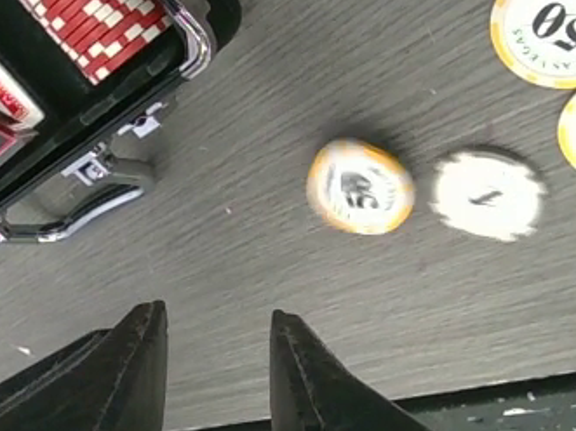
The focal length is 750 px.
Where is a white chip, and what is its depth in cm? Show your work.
Position in the image: (488, 185)
Opposite edges: (436, 182), (541, 205)
Apparent size = √((541 − 436)² + (205 − 182)²) = 107 px
Real size ≈ 3.6 cm
Depth = focal length × real size / apparent size = 750 × 3.6 / 107 = 25.2 cm
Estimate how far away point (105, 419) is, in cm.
10.2
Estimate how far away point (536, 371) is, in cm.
31.2
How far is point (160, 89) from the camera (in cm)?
25.7
